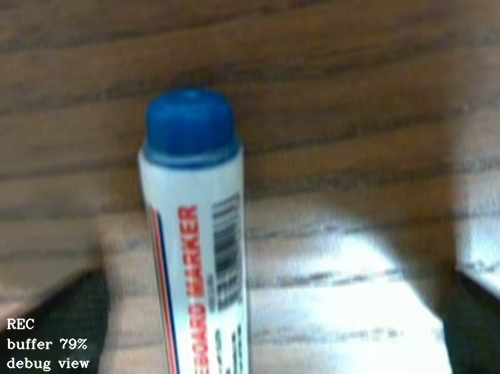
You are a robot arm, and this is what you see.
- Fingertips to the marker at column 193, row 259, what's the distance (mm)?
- 27 millimetres
